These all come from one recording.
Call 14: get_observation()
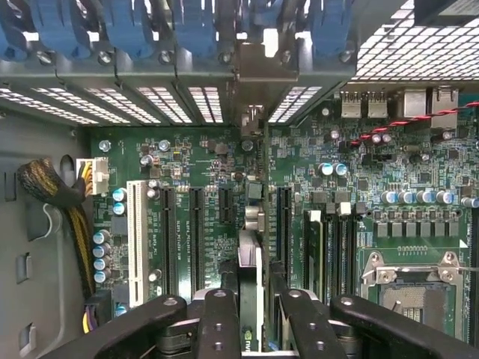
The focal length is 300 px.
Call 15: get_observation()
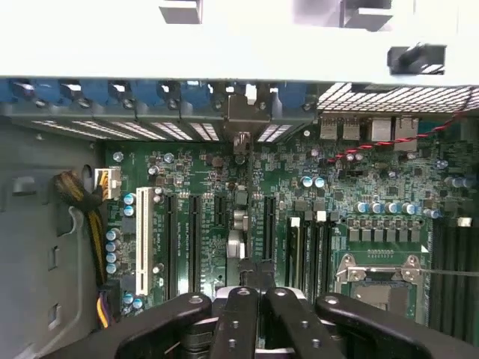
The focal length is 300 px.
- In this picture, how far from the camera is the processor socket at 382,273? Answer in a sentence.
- The processor socket at 382,273 lies at roughly 24.6 centimeters from the camera.
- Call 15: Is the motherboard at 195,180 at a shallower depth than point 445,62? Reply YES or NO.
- NO
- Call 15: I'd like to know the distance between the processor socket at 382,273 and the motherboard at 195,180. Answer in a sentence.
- A string stretched from the processor socket at 382,273 to the motherboard at 195,180 would measure 17.4 centimeters.
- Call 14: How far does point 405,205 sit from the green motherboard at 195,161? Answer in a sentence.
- As the crow flies, the green motherboard at 195,161 to point 405,205 is 15.5 centimeters.
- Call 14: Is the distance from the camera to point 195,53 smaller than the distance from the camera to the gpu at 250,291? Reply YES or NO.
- YES
